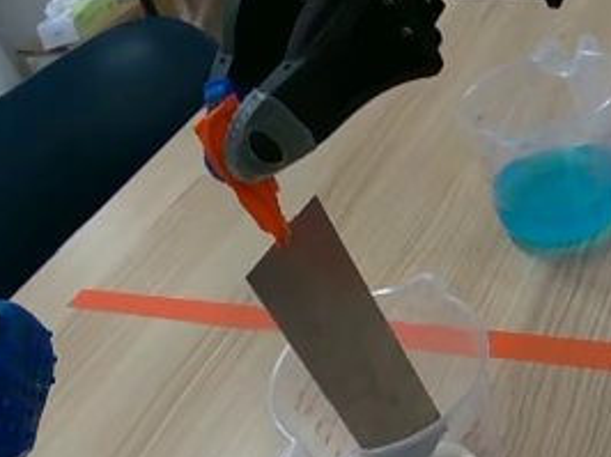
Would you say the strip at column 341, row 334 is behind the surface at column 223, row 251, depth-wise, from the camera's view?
No.
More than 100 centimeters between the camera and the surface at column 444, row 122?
No.
